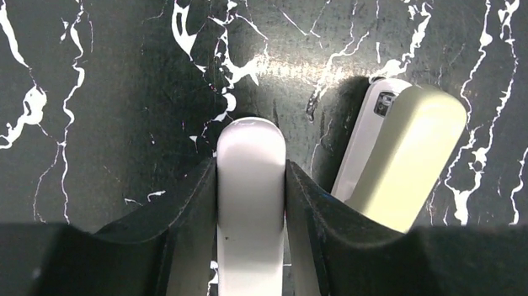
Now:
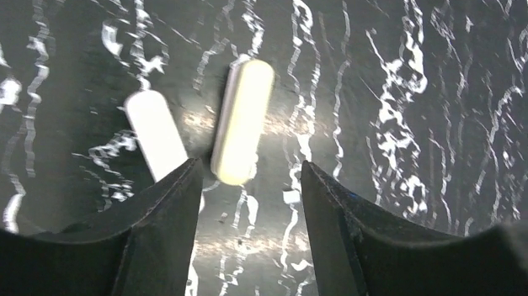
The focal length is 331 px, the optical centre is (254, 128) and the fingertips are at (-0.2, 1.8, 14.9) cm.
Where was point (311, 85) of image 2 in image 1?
[493, 114]
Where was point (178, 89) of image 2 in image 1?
[281, 112]
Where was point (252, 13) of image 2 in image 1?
out of view
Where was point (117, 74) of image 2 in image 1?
[189, 85]
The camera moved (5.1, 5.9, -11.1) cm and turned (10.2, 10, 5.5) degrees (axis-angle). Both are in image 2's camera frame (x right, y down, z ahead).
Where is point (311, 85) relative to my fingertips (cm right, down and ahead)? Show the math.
Match in image 1: (493, 114)
Lens distortion: small
With the camera's turn undone = (493, 114) rotated by (-10.2, -10, -5.5) degrees = (415, 154)
Disparity in x = 415 - 311 = 104 px
Pixels from centre = 415 - 254 = 161 px
Depth = (focal length * move right - pixels from centre * move ahead) / disparity = (331 * 5.1 - 161 * (-11.1)) / 104 = (1688.1 - (-1787.1)) / 104 = 3475.2 / 104 = 33.4 cm
Right of the camera = (x - centre x) * depth / focal length = (311 - 254) * 33.4 / 331 = 5.8 cm
Down from the camera = (y - centre y) * depth / focal length = (85 - 128) * 33.4 / 331 = -4.3 cm
From the fingertips = (right, down, depth) - fingertips = (5.8, -4.3, 33.4) - (-0.2, 1.8, 14.9) = (6.0, -6.1, 18.5) cm
Is that point where the fingertips would close? no
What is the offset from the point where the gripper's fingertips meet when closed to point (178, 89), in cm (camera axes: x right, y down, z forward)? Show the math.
Match in image 1: (281, 112)
Lens distortion: small
With the camera's turn undone = (281, 112) rotated by (-10.2, -10, -5.5) degrees = (224, 172)
Disparity in y = 172 - 89 = 83 px
Pixels from centre = 172 - 128 = 44 px
Depth = (focal length * move down - pixels from centre * move ahead) / disparity = (331 * 5.9 - 44 * (-11.1)) / 83 = (1952.9 - (-488.4)) / 83 = 2441.3 / 83 = 29.4 cm
Right of the camera = (x - centre x) * depth / focal length = (178 - 254) * 29.4 / 331 = -6.8 cm
Down from the camera = (y - centre y) * depth / focal length = (89 - 128) * 29.4 / 331 = -3.5 cm
From the fingertips = (right, down, depth) - fingertips = (-6.8, -3.5, 29.4) - (-0.2, 1.8, 14.9) = (-6.6, -5.3, 14.5) cm
Is that point where the fingertips would close? no
